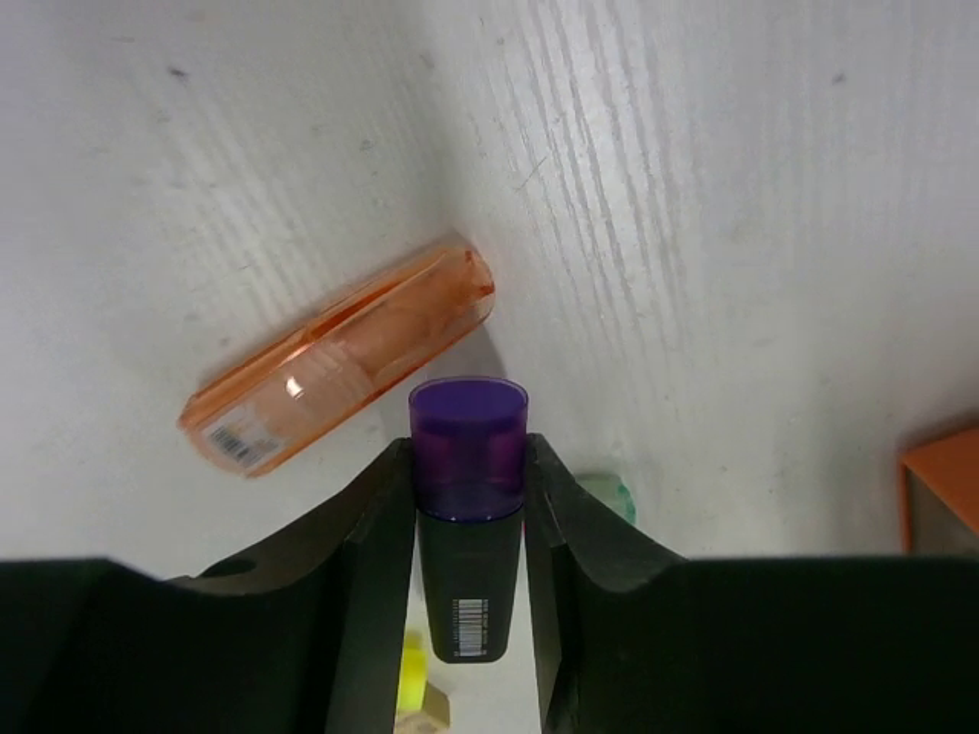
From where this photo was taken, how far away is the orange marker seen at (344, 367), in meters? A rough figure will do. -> Approximately 0.14 meters.
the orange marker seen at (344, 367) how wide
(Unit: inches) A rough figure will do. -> Maybe 1 inch.
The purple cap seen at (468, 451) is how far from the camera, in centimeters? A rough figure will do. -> It's about 13 centimeters away.
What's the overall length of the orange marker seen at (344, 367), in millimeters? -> Around 85 millimeters, longest side.
